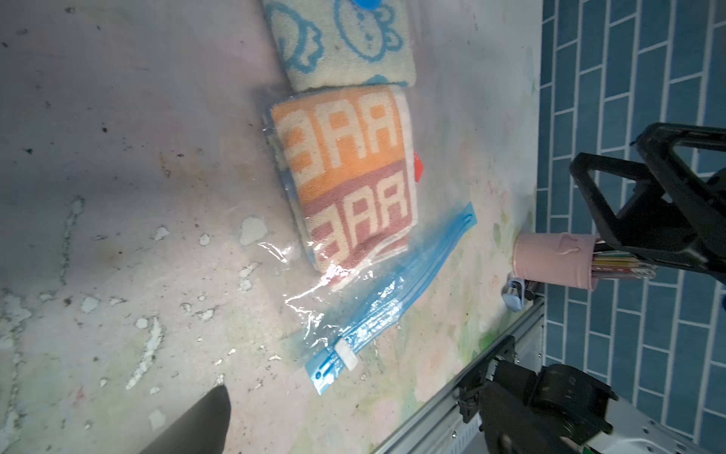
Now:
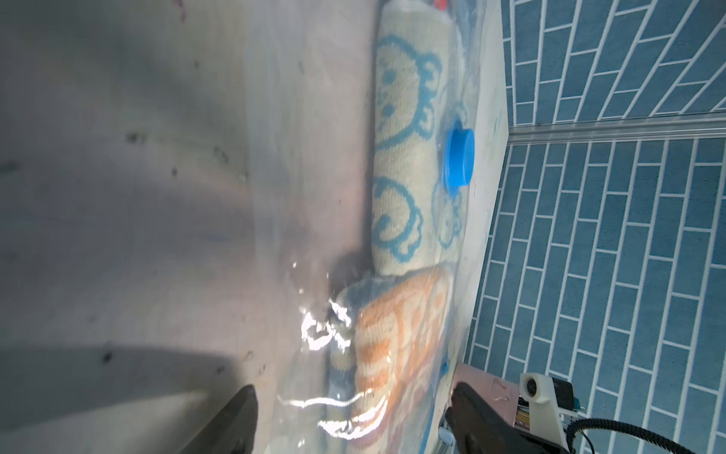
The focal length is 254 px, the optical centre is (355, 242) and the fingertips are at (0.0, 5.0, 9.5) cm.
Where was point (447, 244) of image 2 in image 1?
[373, 57]
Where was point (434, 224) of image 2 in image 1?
[345, 38]
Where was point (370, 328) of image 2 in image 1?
[281, 121]
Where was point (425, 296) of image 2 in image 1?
[351, 104]
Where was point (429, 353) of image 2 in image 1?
[388, 165]
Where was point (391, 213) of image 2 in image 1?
[282, 33]
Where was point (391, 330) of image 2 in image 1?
[302, 122]
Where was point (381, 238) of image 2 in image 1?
[285, 60]
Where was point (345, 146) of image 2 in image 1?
out of view
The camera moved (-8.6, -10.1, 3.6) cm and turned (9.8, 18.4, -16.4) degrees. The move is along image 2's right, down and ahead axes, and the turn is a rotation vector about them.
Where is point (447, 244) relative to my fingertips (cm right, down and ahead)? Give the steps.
In image 1: (373, 57)
Lens distortion: small, but non-square pixels can throw off triangulation
Depth: about 18.9 cm
Right of the camera = (x - centre x) * depth / focal length = (447 - 355) * 18.9 / 254 = 6.8 cm
Down from the camera = (y - centre y) * depth / focal length = (244 - 242) * 18.9 / 254 = 0.1 cm
From the fingertips = (right, down, depth) - fingertips = (6.8, 0.1, 18.9) - (0.0, 5.0, 9.5) = (6.8, -4.9, 9.4) cm
If I closed now, would that point be between the fingertips? no
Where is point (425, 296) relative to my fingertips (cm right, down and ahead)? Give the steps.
In image 1: (351, 104)
Lens distortion: small, but non-square pixels can throw off triangulation
Depth: about 16.3 cm
Right of the camera: about 4.5 cm
Down from the camera: about 3.3 cm
From the fingertips = (right, down, depth) - fingertips = (4.5, 3.3, 16.3) - (0.0, 5.0, 9.5) = (4.5, -1.7, 6.8) cm
If I closed now, would that point be between the fingertips? no
